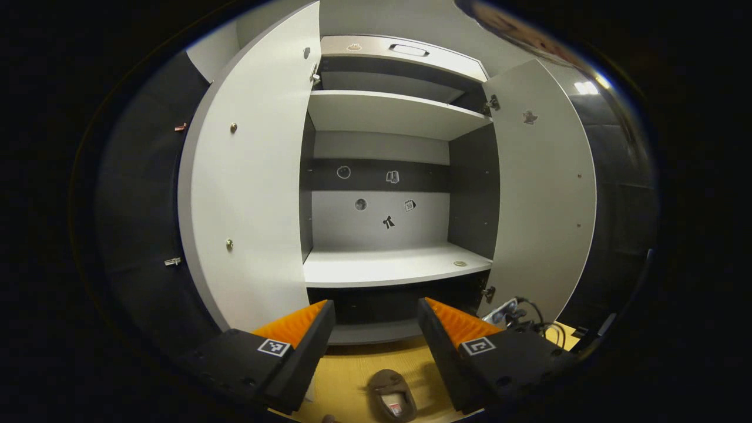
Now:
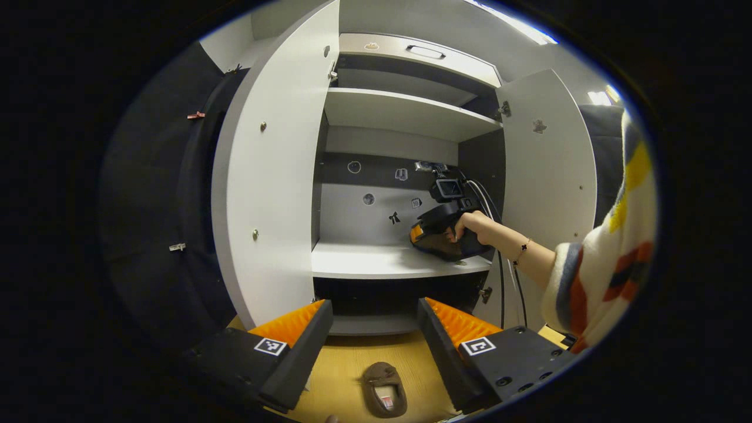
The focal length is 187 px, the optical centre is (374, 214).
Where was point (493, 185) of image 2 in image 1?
[488, 181]
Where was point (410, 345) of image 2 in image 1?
[415, 351]
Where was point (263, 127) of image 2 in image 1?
[233, 128]
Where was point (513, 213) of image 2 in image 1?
[510, 208]
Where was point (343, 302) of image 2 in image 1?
[342, 311]
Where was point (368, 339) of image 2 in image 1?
[371, 347]
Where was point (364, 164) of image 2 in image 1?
[354, 169]
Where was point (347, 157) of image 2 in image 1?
[336, 163]
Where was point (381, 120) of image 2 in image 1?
[368, 122]
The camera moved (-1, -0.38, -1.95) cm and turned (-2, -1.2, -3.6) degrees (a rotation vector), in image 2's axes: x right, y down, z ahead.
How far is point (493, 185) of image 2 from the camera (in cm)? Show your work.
In image 1: (488, 181)
Lens distortion: too large to triangulate
Depth by eye ≈ 47.1 cm
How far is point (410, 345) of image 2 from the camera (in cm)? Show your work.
In image 1: (415, 351)
Lens distortion: too large to triangulate
Depth by eye ≈ 45.9 cm
